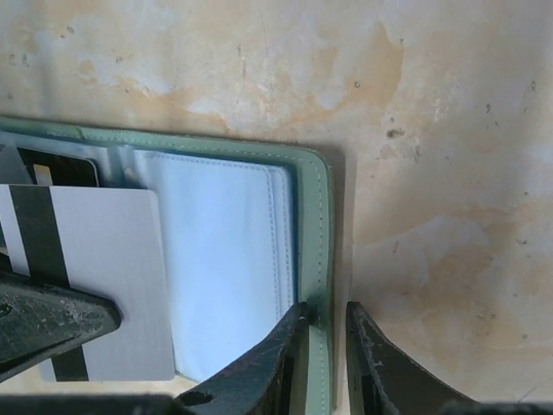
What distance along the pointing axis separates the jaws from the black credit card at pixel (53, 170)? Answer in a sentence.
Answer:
The axial distance from the jaws to the black credit card at pixel (53, 170) is 0.050 metres.
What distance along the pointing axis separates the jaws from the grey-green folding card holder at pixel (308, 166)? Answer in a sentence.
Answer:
The axial distance from the jaws to the grey-green folding card holder at pixel (308, 166) is 0.026 metres.
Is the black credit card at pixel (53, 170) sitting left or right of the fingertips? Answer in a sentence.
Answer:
The black credit card at pixel (53, 170) lies to the gripper's left.
